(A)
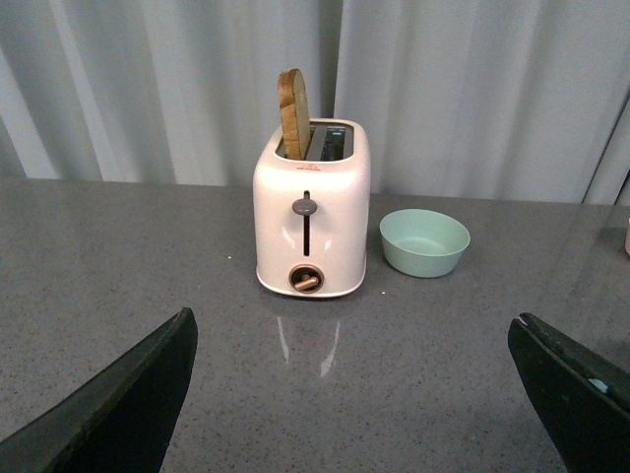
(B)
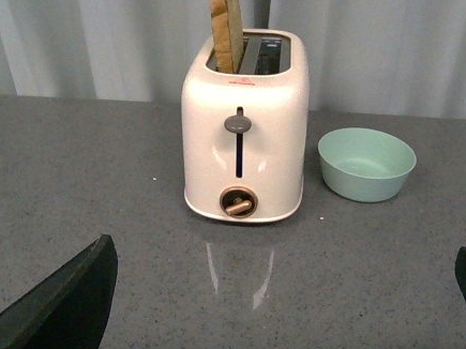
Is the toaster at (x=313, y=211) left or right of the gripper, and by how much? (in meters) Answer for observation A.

0.009 metres left

